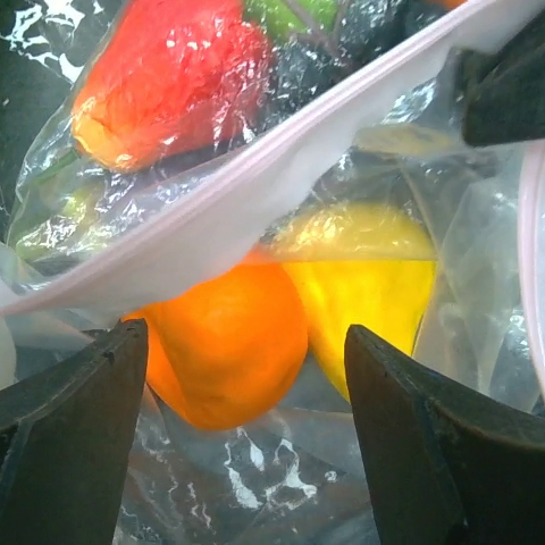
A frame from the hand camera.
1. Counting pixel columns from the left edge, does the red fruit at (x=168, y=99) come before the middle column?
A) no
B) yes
B
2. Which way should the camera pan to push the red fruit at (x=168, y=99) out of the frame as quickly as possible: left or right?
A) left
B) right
B
